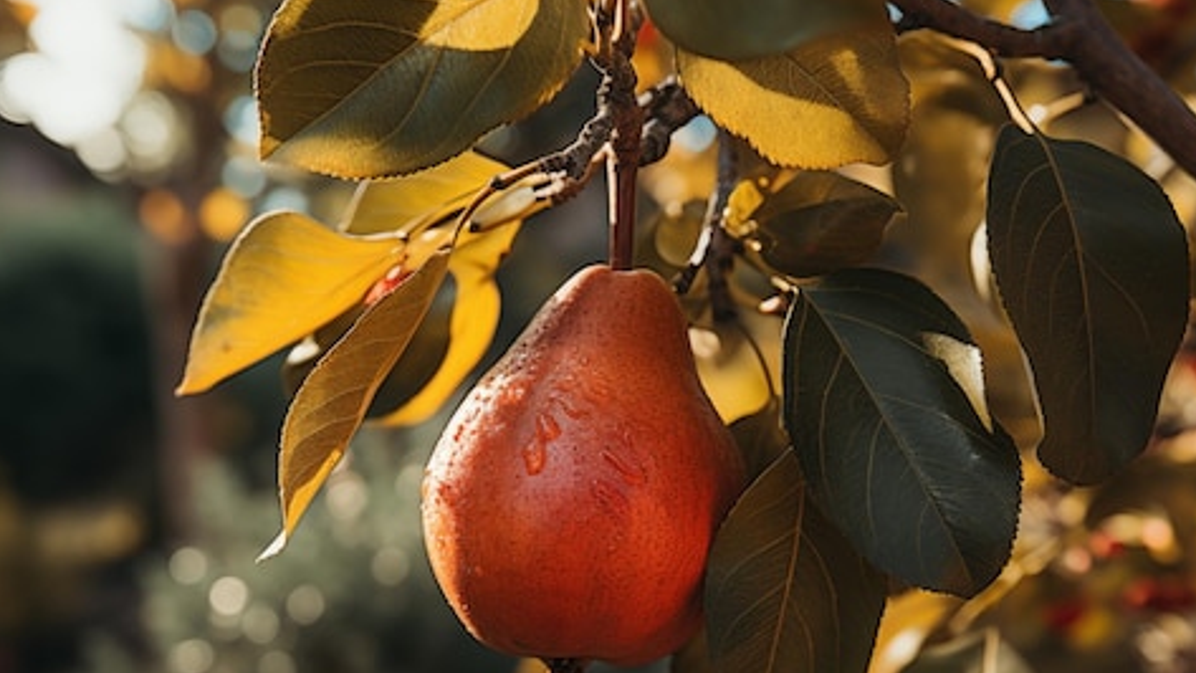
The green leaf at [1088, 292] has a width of 0.041 m.
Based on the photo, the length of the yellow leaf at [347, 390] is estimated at 0.080 m.
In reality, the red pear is 0.069 m wide.
